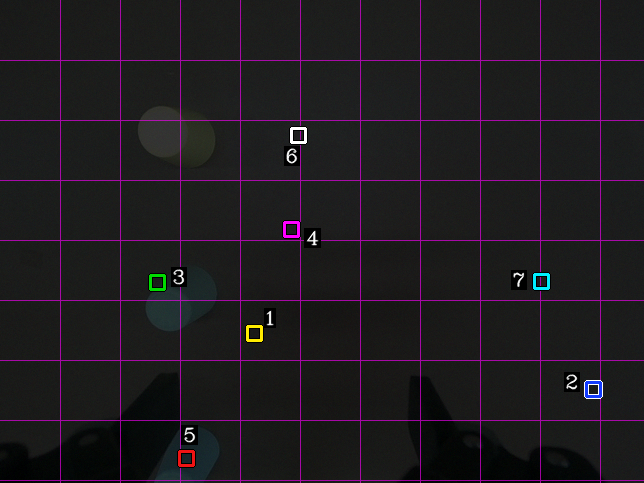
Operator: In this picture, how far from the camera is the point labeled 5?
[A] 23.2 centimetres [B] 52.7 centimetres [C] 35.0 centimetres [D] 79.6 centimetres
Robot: B
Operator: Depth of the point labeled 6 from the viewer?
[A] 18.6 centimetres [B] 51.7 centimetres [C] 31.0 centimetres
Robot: B
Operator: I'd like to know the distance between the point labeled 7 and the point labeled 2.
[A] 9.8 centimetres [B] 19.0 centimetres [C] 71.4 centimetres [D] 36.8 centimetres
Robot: B
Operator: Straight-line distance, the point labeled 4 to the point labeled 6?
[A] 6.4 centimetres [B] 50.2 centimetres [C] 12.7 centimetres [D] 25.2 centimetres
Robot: C
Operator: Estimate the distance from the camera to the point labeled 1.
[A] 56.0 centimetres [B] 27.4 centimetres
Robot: A
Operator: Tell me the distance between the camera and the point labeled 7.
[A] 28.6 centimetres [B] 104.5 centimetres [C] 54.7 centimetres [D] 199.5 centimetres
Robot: C
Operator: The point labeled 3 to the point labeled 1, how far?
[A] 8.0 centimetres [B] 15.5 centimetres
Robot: B
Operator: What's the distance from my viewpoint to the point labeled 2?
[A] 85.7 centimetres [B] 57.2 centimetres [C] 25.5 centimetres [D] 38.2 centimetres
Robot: B
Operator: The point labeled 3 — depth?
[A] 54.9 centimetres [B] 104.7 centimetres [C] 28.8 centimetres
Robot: A
